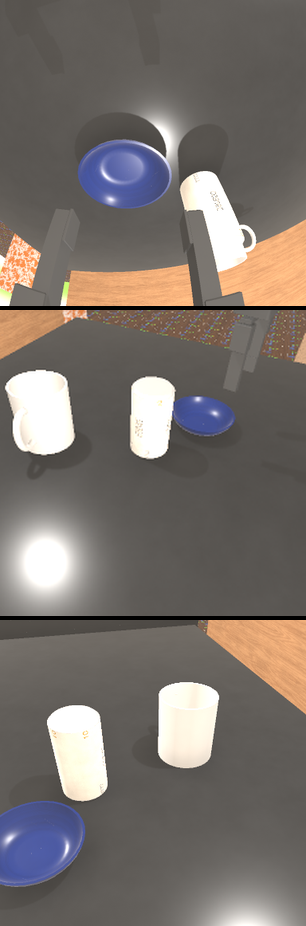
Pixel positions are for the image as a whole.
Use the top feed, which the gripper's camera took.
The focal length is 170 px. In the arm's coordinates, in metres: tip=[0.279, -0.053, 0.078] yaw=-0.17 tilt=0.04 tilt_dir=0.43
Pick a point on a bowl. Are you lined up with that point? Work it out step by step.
Bowl: pixel (124, 173)
Spot straight below the gripper: (130, 142)
Gap right in the picture ≈ -0.011 m
Gap up in the picture ≈ -0.065 m
Picture right, in the arm's axes = (cos(yaw), sin(yaw)) = (cos(-0.17), sin(-0.17)) = (0.986, -0.169)
Picture up, in the arm's axes = (-sin(yaw), cos(yaw)) = (0.169, 0.986)
Move = gap right · picture right + gap up · picture up = -0.011 · (0.986, -0.169) + (-0.065) · (0.169, 0.986) = (-0.022, -0.062) m
New position = tip + move = (0.279, -0.053) + (-0.022, -0.062) = (0.257, -0.115) m
Length of the move = √((-0.022)² + (-0.062)²) = 0.066 m
Lined up (within 0.02 m)? 0.066 ≥ 0.02, so no
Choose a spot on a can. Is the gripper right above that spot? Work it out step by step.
Can: pixel (215, 211)
Spot straight below the gripper: (130, 142)
Gap right in the picture ≈ 0.102 m
Gap up in the picture ≈ -0.067 m
Picture right, in the arm's axes = (cos(yaw), sin(yaw)) = (cos(-0.17), sin(-0.17)) = (0.986, -0.169)
Picture up, in the arm's axes = (-sin(yaw), cos(yaw)) = (0.169, 0.986)
Move = gap right · picture right + gap up · picture up = 0.102 · (0.986, -0.169) + (-0.067) · (0.169, 0.986) = (0.089, -0.083) m
New position = tip + move = (0.279, -0.053) + (0.089, -0.083) = (0.368, -0.136) m
Length of the move = √(0.089² + (-0.083)²) = 0.122 m
Lined up (within 0.02 m)? 0.122 ≥ 0.02, so no
